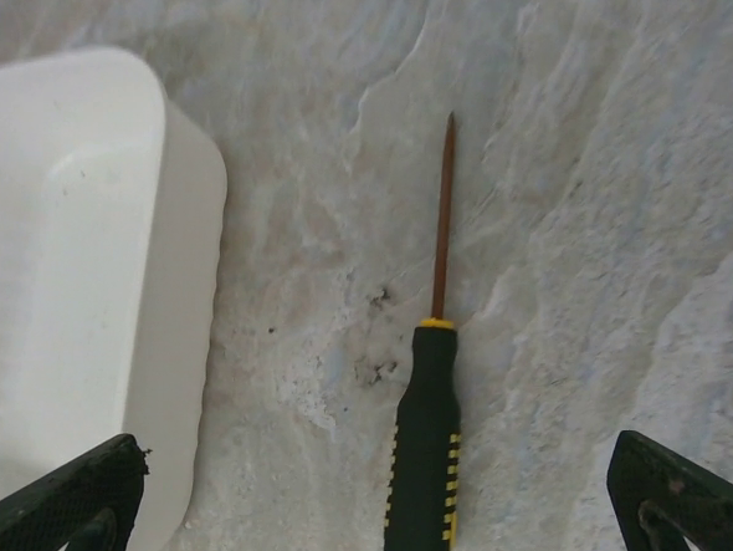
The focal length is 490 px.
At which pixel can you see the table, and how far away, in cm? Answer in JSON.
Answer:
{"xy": [585, 171], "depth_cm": 20.2}

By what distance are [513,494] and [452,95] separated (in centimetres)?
17.5

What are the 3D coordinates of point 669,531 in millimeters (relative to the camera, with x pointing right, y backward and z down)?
(51, -80, 43)

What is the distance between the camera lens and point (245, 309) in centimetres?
24.3

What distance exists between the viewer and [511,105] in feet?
0.716

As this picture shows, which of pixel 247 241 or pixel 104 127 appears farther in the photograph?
pixel 104 127

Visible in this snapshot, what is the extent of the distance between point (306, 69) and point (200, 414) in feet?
0.609

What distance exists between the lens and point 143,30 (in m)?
0.308

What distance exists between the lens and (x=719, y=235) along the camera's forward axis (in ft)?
0.595

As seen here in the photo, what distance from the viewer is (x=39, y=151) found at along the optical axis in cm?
28.6

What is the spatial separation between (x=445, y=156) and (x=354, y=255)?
2.42 inches

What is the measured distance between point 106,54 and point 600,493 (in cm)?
27.2

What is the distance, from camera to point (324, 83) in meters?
0.253

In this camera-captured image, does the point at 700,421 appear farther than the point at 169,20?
No

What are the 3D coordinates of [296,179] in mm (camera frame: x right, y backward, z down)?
(-36, -248, -49)

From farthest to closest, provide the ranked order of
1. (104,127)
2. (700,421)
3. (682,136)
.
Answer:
(104,127) > (682,136) > (700,421)

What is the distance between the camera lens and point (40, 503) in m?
0.067

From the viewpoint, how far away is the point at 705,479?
0.232 feet
